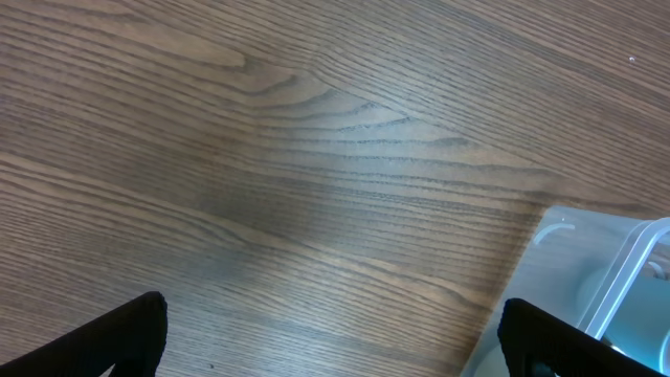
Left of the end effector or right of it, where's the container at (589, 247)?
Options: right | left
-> right
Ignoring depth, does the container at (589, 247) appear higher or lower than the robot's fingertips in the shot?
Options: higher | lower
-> higher
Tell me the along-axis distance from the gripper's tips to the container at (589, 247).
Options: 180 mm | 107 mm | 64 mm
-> 180 mm
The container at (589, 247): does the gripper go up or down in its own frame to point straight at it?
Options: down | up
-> down
